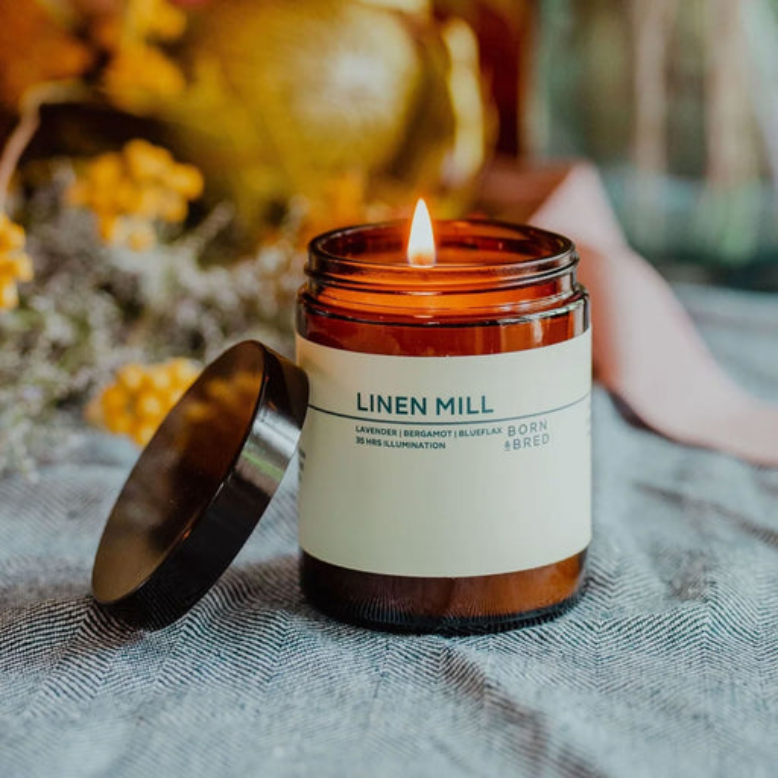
- What gripper opening do I need for the cream paper label, in cm?
- 5.0 centimeters
- What would the jar rim measure tip to tip, in cm?
- 6.6 centimeters
- To pick up the candle flame, how wide is it across, in cm?
- 0.6 centimeters
- In the real world, how wide is the lit candle, in cm?
- 6.5 centimeters
- What is the real-world size of the candle flame at its longest, in cm?
- 1.6 centimeters
